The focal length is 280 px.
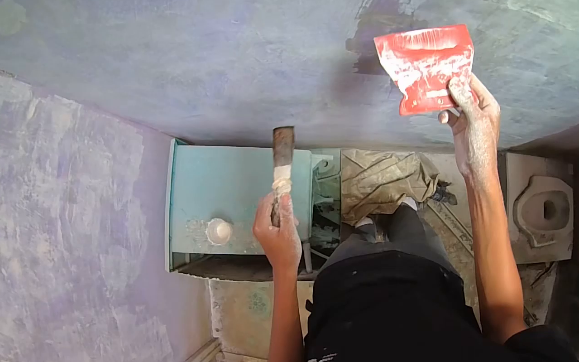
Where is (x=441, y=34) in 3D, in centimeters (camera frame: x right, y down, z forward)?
(18.4, -18.7, 27.5)

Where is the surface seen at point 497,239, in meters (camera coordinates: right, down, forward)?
(0.270, 0.073, 0.283)

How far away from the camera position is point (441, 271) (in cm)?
44.9

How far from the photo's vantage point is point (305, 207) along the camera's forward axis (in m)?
1.02

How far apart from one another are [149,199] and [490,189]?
1.20 meters

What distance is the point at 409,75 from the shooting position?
30.4cm

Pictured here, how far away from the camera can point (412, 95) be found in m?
0.31

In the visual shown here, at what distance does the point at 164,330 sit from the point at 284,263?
106.7 cm

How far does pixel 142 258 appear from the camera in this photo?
1036mm

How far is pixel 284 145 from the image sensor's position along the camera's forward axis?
15.98 inches

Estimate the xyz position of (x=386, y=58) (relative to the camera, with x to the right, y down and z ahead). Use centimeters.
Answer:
(11.8, -15.5, 30.9)

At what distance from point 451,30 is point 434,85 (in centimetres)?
8.1

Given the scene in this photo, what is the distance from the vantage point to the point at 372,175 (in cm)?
142.7

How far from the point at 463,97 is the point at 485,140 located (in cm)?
5.8

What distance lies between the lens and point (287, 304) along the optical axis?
426mm

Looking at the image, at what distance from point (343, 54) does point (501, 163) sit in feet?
4.10

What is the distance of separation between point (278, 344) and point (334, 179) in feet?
3.67

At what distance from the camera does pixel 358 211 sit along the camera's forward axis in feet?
4.58
